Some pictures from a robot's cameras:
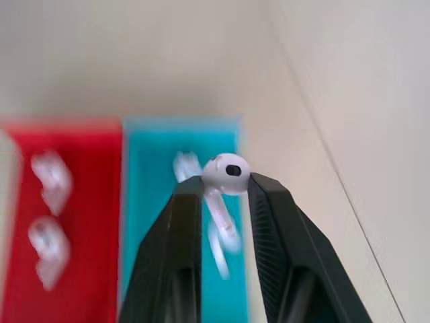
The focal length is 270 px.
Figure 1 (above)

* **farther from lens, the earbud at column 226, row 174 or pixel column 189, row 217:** the earbud at column 226, row 174
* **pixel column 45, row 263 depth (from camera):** 7.0 inches
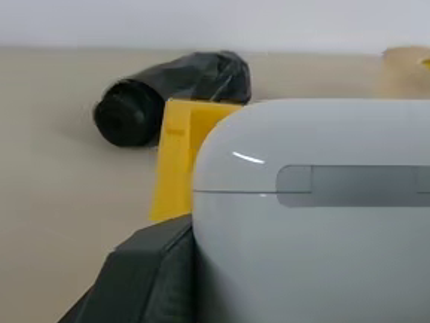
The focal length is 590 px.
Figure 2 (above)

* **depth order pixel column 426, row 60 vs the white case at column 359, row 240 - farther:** pixel column 426, row 60
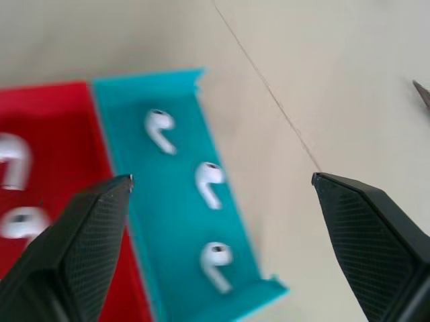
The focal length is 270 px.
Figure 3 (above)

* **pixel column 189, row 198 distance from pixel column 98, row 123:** 3.4 inches
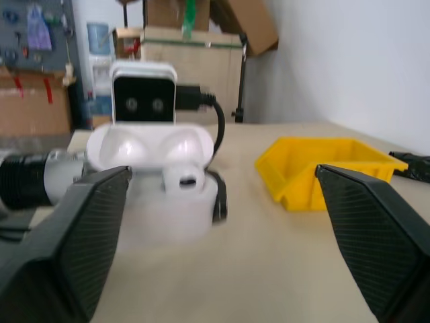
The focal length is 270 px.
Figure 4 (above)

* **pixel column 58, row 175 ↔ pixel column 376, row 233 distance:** 10.3 inches
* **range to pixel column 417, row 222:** 2.4 inches
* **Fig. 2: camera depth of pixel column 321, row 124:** 3.4 inches
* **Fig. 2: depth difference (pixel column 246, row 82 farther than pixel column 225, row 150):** 15.9 inches
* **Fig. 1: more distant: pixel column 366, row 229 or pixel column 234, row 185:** pixel column 366, row 229
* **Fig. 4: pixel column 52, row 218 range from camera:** 2.5 inches
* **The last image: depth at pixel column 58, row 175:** 9.8 inches
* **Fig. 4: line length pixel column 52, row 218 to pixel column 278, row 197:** 13.0 inches
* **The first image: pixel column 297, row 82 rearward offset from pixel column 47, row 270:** 3.1 inches
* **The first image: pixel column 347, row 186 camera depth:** 9.3 inches
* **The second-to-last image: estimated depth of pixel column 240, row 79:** 10.7 inches
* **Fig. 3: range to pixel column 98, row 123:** 7.1 inches
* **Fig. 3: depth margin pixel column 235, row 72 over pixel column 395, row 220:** 8.2 inches
